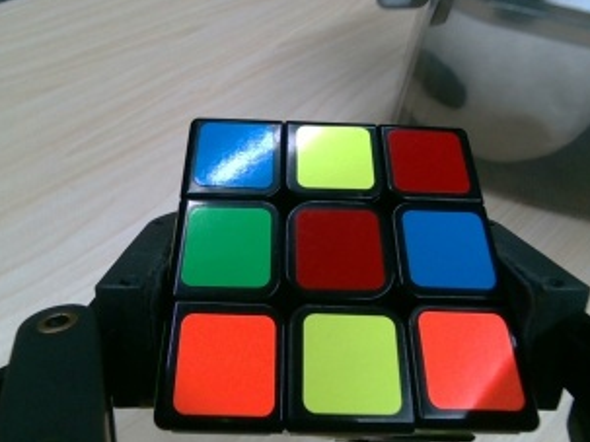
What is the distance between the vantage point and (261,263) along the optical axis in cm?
7.7

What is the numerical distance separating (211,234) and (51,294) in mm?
185

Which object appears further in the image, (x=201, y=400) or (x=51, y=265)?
(x=51, y=265)

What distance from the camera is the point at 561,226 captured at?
0.27 metres

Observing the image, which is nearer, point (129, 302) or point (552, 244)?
point (129, 302)

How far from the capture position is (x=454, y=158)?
9.1cm

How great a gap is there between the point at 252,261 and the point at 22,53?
0.33 m

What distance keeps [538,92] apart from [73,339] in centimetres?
22.1

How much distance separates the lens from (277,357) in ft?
0.23

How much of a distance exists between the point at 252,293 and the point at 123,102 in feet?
0.87

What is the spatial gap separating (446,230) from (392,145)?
2.2cm

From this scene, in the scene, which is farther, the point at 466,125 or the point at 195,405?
the point at 466,125

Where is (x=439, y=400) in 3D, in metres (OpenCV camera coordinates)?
(0.023, 0.028, 0.067)

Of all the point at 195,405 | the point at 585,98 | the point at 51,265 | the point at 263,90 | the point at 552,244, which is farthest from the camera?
the point at 263,90

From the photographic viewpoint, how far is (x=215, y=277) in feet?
0.25

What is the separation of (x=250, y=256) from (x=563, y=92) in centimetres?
19.4

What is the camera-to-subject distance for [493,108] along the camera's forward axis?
0.22 m

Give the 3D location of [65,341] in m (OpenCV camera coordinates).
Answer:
(-0.034, 0.018, 0.062)

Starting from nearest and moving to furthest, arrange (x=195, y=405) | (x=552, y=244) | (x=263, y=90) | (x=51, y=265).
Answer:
1. (x=195, y=405)
2. (x=51, y=265)
3. (x=552, y=244)
4. (x=263, y=90)

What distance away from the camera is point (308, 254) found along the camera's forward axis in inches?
3.09

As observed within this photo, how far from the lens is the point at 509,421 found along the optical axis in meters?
0.07

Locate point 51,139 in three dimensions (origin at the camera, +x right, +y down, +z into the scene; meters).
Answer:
(-0.160, -0.054, 0.271)

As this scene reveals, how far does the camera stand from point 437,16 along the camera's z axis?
0.19m
